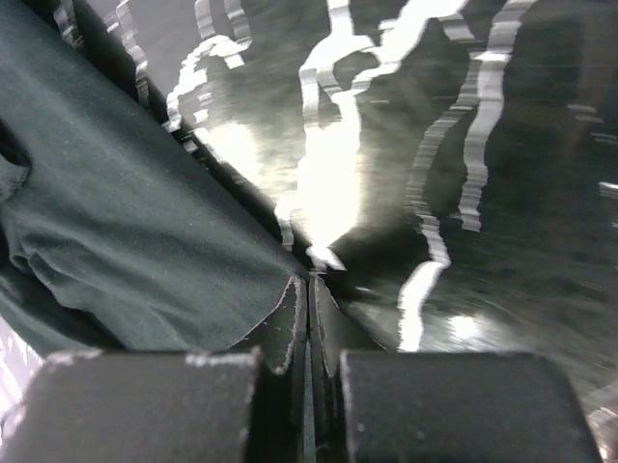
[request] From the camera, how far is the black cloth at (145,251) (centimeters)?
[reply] Close to 17.6 cm.
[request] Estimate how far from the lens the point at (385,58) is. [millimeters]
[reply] It's roughly 109 mm from the lens.
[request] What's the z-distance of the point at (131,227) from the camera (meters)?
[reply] It's 0.177 m away.
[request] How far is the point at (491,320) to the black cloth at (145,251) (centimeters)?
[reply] My estimate is 14.8 cm.
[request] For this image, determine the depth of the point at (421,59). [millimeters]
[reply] Close to 105 mm.
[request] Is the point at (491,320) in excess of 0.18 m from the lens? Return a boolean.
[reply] false
